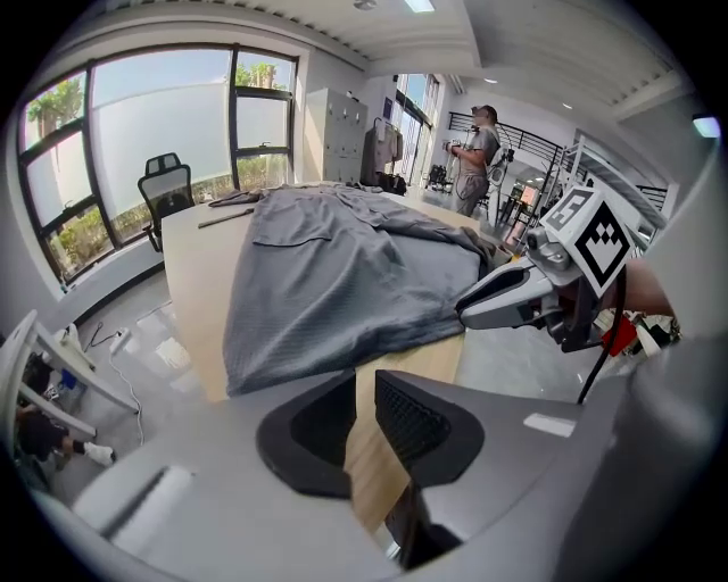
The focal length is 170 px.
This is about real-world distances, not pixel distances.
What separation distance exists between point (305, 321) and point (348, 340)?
0.154 ft

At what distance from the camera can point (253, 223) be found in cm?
34.8

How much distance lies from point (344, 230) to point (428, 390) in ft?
1.11

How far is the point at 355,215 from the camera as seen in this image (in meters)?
0.45

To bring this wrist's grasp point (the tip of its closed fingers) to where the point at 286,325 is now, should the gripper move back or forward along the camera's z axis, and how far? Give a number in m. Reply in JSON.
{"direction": "forward", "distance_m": 0.045}

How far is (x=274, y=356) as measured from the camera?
12.3 cm

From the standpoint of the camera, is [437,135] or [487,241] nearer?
[487,241]

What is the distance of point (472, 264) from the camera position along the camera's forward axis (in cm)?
31.7

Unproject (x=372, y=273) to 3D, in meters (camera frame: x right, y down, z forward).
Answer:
(0.015, -0.020, 0.244)

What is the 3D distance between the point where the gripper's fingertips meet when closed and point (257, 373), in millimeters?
88

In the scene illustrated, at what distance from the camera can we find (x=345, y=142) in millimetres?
2009

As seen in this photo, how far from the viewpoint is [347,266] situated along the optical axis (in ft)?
0.82

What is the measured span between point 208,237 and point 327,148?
230.7 centimetres

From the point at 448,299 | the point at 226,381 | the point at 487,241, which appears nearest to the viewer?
the point at 226,381

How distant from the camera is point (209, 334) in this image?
14.0cm

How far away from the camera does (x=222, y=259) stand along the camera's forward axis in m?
0.24

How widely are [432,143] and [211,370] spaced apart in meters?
7.50

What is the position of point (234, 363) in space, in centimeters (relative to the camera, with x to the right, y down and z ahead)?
(-10.4, 6.2, 11.5)

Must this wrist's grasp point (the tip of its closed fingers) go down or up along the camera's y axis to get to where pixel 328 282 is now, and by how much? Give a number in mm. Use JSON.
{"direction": "up", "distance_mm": 60}

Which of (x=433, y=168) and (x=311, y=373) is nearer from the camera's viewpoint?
(x=311, y=373)

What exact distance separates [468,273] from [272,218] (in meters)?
0.45

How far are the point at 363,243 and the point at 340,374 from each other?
260 millimetres

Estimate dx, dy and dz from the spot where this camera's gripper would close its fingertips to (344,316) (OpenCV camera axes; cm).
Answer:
(-2.7, -2.3, 6.5)

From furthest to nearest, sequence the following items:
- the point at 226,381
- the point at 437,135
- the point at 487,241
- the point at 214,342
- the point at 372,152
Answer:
the point at 437,135 → the point at 372,152 → the point at 487,241 → the point at 214,342 → the point at 226,381

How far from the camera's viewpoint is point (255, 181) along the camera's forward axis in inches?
79.42

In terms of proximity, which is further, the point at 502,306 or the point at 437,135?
the point at 437,135

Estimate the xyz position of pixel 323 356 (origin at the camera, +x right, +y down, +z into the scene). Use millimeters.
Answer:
(-31, 56, 132)
